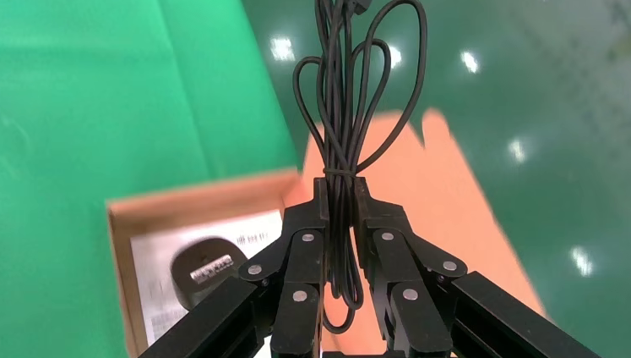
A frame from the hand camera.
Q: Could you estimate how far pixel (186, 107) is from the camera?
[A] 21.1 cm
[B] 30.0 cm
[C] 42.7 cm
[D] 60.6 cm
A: C
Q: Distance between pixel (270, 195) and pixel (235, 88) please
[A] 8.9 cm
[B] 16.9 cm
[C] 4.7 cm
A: B
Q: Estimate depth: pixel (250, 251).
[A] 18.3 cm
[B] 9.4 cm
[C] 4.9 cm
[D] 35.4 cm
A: D
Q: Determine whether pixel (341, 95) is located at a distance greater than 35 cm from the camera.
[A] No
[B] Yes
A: A
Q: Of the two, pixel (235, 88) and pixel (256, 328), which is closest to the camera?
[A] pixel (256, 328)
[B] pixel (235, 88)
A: A
